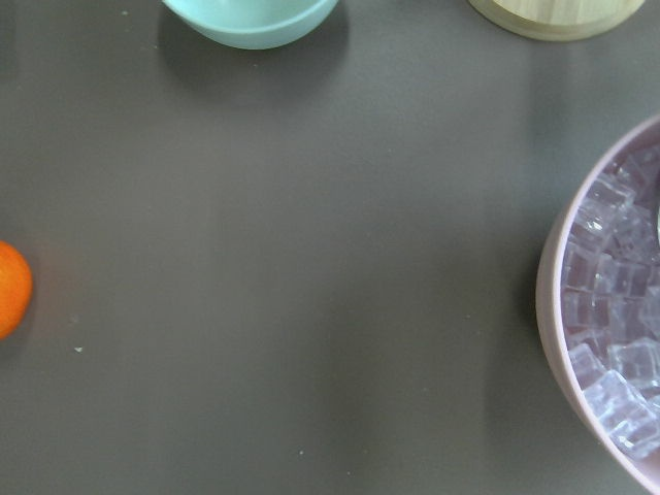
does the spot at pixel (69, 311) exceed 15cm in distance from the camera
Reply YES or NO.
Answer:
YES
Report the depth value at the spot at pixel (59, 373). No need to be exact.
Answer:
I'd say 31cm.
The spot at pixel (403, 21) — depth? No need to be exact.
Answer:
About 33cm from the camera.
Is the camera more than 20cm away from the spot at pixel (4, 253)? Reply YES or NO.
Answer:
YES
